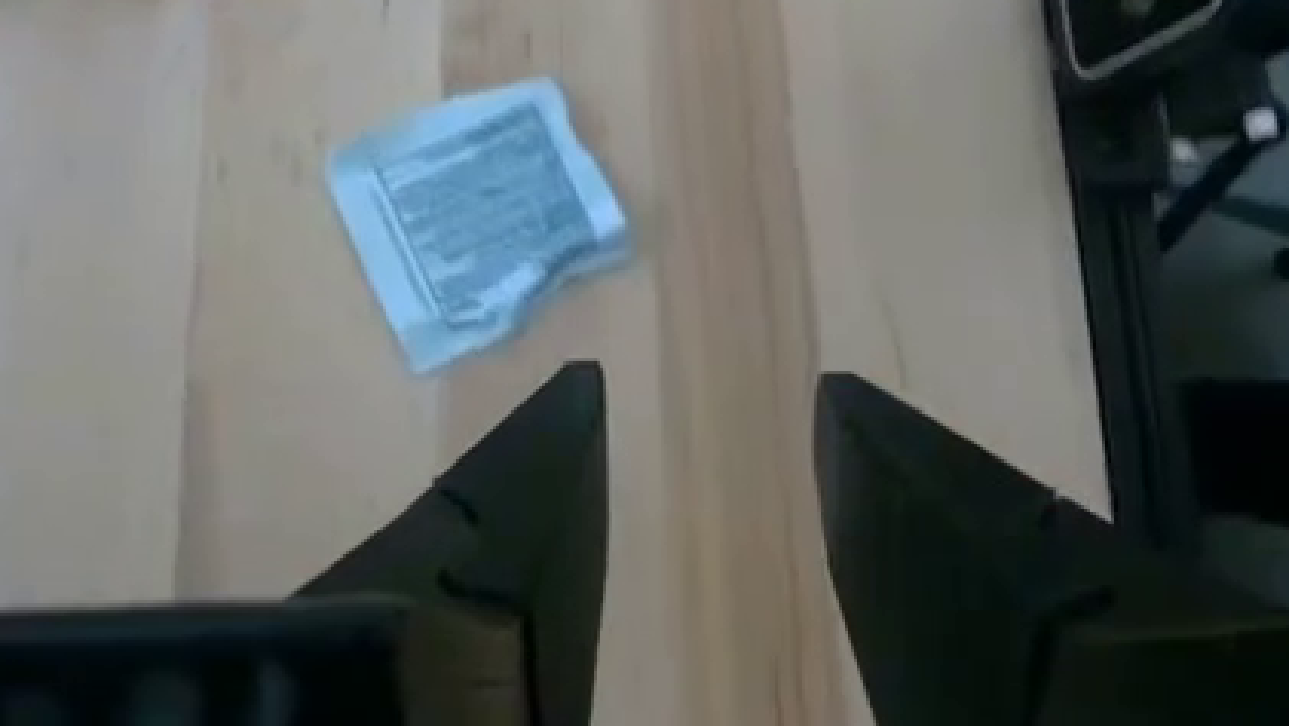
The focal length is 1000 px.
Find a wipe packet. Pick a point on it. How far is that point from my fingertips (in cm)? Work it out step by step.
Where the fingertips would meet: at (725, 413), depth ≈ 11.0 cm
Wipe packet: at (473, 194), depth ≈ 20.4 cm
Ahead = object depth − fingertip depth = 20.4 − 11.0 = 9.4 cm
Right of the fingertips ≈ -4.3 cm
Down from the fingertips ≈ -2.8 cm
Total distance = √(ahead² + right² + down²) = √(9.4² + (-4.3)² + (-2.8)²) = 10.7 cm
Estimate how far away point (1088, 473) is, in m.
0.219
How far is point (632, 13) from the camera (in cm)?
22.2
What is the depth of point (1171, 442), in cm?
22.4
